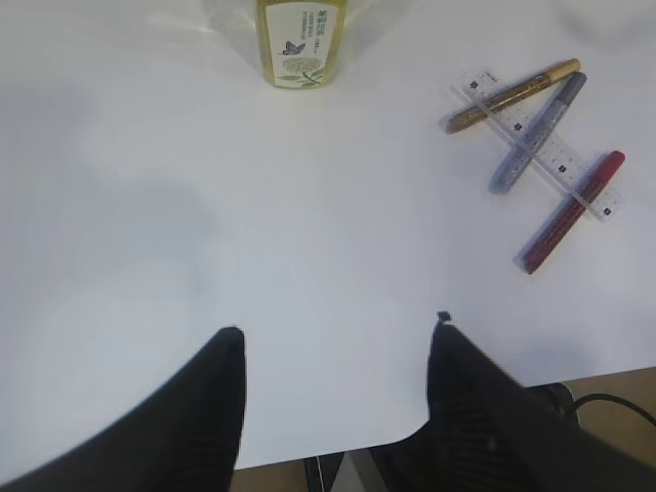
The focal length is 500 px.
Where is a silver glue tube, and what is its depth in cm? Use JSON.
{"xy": [518, 161], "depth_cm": 42.3}
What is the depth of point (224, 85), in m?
0.417
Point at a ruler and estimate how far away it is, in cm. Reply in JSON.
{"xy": [564, 164], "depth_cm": 43.3}
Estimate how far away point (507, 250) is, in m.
0.419
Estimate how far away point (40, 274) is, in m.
0.385
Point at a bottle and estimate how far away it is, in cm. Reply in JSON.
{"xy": [299, 33], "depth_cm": 32.8}
